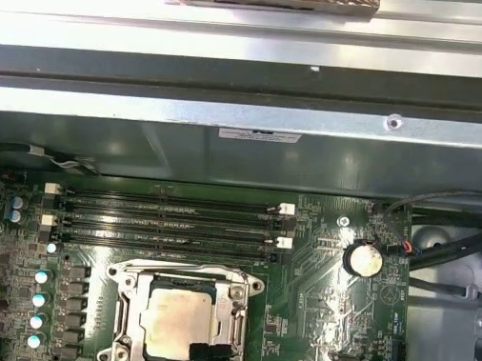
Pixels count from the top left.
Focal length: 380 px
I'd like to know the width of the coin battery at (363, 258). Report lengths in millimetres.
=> 24 mm
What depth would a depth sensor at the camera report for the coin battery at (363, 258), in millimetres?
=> 236 mm
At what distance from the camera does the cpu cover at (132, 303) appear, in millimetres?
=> 240 mm
